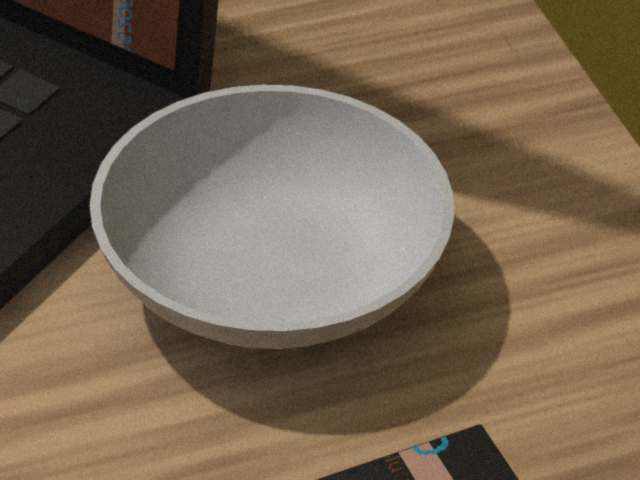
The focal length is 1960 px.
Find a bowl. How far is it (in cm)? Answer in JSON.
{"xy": [272, 214], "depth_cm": 59.6}
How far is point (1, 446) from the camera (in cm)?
53.2
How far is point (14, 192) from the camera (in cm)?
58.8
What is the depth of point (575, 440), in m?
0.539
